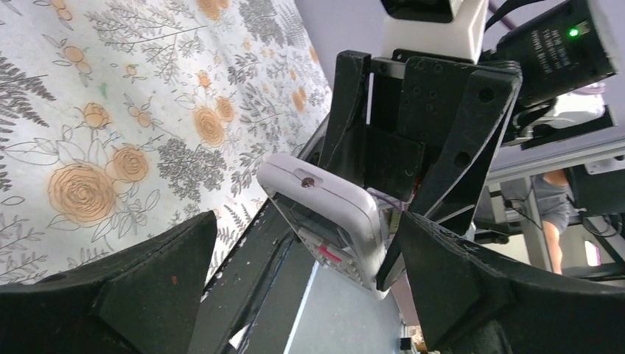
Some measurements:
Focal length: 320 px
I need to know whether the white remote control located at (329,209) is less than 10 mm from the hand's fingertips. no
